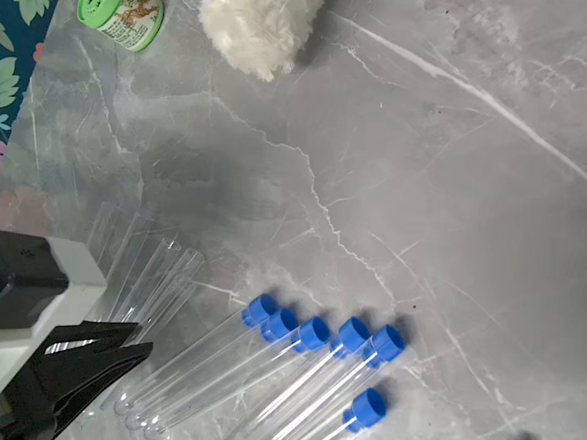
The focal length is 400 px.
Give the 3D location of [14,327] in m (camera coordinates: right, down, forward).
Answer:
(-0.119, 0.045, 0.202)

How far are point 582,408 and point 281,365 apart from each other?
0.532ft

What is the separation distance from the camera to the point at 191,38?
0.431 m

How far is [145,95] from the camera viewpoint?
0.458 metres

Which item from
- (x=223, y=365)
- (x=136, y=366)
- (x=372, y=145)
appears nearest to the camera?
(x=372, y=145)

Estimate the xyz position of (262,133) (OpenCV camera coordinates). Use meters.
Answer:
(-0.019, -0.061, 0.322)

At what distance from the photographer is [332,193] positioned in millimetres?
261

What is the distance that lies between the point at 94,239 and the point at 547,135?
408 millimetres

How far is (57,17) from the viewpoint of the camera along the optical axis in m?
0.693

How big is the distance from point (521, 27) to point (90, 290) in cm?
25.5

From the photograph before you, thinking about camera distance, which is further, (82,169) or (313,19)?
(82,169)

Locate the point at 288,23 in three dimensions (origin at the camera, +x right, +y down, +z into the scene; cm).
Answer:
(0.1, -11.2, 25.9)

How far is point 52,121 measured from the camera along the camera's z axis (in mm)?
596

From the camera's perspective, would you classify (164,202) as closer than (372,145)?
No

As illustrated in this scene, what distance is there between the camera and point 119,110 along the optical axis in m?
0.484

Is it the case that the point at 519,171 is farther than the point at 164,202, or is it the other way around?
the point at 164,202

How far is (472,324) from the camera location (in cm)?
18.1

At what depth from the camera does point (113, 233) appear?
1.375 ft

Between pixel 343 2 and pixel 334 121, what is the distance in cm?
9.2

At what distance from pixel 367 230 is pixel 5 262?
0.166 m

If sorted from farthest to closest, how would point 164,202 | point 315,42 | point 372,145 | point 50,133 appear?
point 50,133
point 164,202
point 315,42
point 372,145

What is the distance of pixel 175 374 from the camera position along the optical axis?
308 mm

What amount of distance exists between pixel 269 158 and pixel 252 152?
0.81 inches
